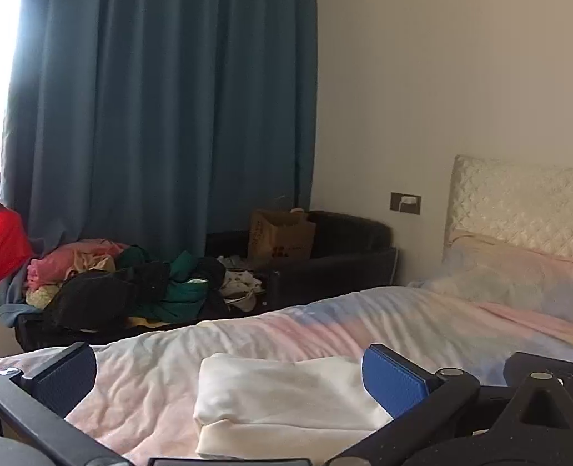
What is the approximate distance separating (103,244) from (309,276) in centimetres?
84.7

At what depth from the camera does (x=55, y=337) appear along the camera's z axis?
112.2cm

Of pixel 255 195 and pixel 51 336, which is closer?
pixel 51 336

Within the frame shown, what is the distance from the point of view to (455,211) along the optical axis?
1528 millimetres

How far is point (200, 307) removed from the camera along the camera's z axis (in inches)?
54.74

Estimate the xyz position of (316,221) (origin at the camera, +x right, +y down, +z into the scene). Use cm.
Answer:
(15.1, -5.6, 209.8)

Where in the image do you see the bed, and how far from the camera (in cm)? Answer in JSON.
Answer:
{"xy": [139, 393], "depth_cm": 63.2}

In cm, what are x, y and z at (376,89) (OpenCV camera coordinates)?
(45.0, -69.3, 190.3)

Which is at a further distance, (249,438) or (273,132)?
(273,132)

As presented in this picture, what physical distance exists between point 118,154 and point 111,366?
3.905 ft

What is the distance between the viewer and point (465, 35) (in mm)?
1485

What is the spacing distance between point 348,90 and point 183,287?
1.318m

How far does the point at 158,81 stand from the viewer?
170.2cm

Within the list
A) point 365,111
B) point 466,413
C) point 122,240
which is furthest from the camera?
point 365,111

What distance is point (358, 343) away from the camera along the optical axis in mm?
890

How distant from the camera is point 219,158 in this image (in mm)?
1956

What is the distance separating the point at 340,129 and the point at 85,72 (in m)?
1.279

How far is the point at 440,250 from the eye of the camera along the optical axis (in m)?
1.687
